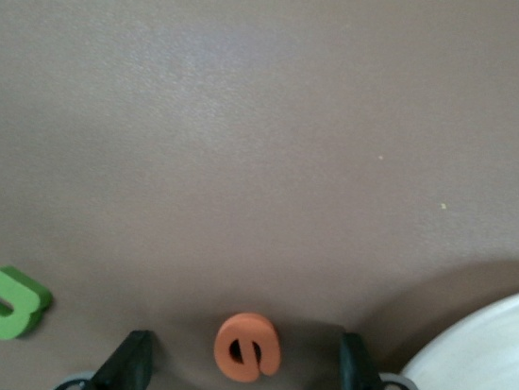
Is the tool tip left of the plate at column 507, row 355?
Yes
